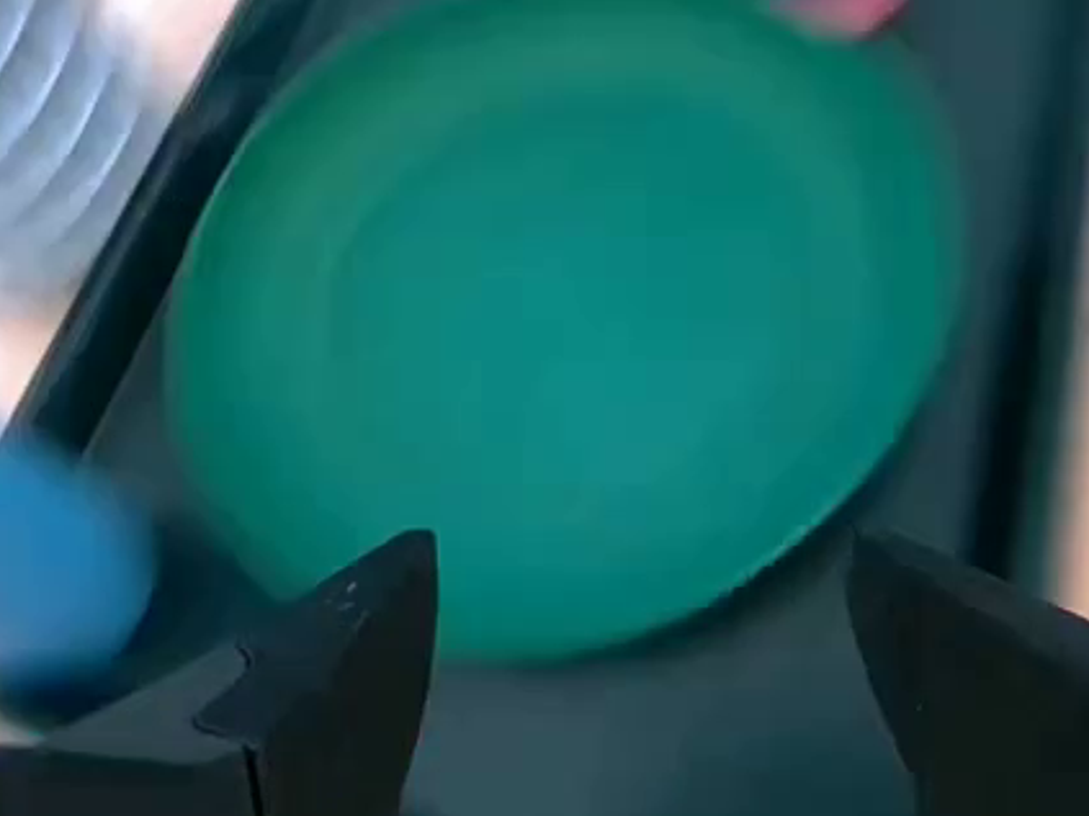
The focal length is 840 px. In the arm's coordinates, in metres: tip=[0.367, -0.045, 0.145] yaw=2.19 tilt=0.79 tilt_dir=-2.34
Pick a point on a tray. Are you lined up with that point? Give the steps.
Tray: at (686, 755)
Going straight down, the gripper lands at: (699, 691)
Error right in the picture: about -0.005 m
Error up in the picture: about -0.017 m
Picture right, in the arm's axes = (cos(yaw), sin(yaw)) = (cos(2.19), sin(2.19)) = (-0.580, 0.814)
Picture up, in the arm's axes = (-sin(yaw), cos(yaw)) = (-0.814, -0.580)
Move = error right * picture right + error up * picture up = -0.005 * (-0.580, 0.814) + (-0.017) * (-0.814, -0.580) = (0.017, 0.006) m
Target = tip + move = (0.367, -0.045) + (0.017, 0.006) = (0.384, -0.039) m
Length of the move = sqrt(0.017^2 + 0.006^2) = 0.018 m
Lined up (within 0.02 m)? 0.018 < 0.02, so yes
